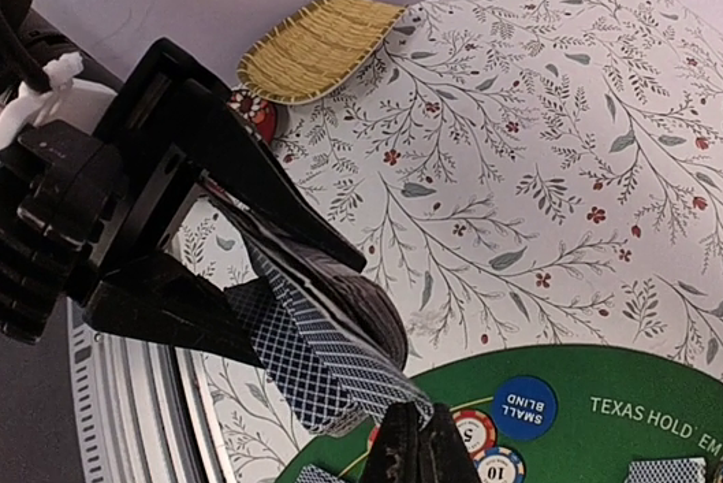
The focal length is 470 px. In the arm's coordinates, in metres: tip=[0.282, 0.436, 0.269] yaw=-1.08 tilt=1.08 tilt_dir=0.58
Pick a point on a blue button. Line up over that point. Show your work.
Blue button: at (524, 404)
Where the gripper would land: (476, 458)
Error right in the image ≈ 0.037 m
Error up in the image ≈ 0.038 m
Image right, in the arm's axes = (cos(yaw), sin(yaw)) = (cos(-1.08), sin(-1.08)) = (0.471, -0.882)
Image up, in the arm's axes = (-sin(yaw), cos(yaw)) = (0.882, 0.471)
Move = error right × image right + error up × image up = 0.037 × (0.471, -0.882) + 0.038 × (0.882, 0.471) = (0.051, -0.015) m
Goal = tip + move = (0.282, 0.436) + (0.051, -0.015) = (0.333, 0.421) m
Length of the move = √(0.051² + (-0.015)²) = 0.053 m
Lined up before moving (within 0.02 m)? 0.053 ≥ 0.02, so no
